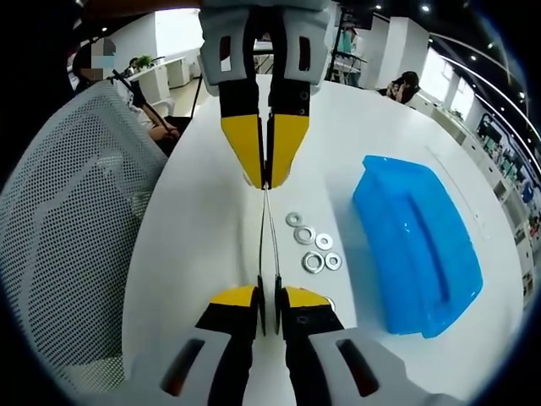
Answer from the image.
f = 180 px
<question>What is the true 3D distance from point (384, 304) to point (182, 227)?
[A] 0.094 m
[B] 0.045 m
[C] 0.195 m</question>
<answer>C</answer>
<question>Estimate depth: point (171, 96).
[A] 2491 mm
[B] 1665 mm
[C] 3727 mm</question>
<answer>A</answer>
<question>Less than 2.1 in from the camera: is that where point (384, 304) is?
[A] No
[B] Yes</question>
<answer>A</answer>
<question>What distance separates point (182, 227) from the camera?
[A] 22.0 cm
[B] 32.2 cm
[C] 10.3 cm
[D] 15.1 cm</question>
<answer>D</answer>
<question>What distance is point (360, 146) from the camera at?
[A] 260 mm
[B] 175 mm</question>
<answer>A</answer>
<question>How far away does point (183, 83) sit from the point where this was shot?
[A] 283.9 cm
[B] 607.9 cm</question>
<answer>A</answer>
